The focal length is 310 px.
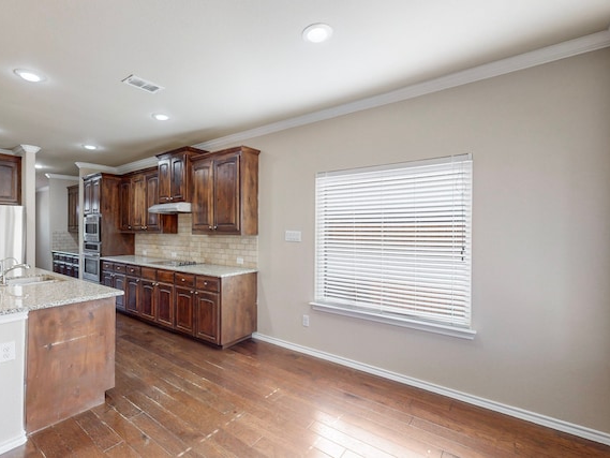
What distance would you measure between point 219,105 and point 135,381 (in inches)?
110

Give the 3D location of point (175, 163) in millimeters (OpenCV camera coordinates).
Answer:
(-1878, -946, 4414)

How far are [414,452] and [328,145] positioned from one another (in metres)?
2.75

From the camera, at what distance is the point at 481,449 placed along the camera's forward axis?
6.49ft

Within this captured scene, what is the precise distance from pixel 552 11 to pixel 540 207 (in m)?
1.23

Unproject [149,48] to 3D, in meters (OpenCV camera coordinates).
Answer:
(-1.11, -1.28, 2.17)

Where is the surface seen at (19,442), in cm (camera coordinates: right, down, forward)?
(-183, 137, 195)

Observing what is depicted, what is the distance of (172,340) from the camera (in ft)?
12.5

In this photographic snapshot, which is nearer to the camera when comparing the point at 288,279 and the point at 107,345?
the point at 107,345

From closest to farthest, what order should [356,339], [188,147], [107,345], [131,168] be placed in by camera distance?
[107,345]
[356,339]
[188,147]
[131,168]

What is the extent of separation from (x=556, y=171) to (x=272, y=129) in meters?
2.83

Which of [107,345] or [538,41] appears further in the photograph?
[107,345]

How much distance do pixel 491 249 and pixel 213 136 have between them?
143 inches

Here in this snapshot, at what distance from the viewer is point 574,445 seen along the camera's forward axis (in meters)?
2.02

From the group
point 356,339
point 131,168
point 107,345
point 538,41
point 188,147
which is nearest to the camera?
point 538,41

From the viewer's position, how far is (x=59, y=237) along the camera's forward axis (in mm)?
7173

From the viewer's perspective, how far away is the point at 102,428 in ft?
7.01

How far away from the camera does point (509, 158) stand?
7.73 ft

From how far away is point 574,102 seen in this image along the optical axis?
7.01 ft

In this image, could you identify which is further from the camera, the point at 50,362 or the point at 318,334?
the point at 318,334

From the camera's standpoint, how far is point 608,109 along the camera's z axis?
6.67ft

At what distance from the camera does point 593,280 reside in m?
2.07

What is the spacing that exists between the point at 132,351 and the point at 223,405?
5.44ft
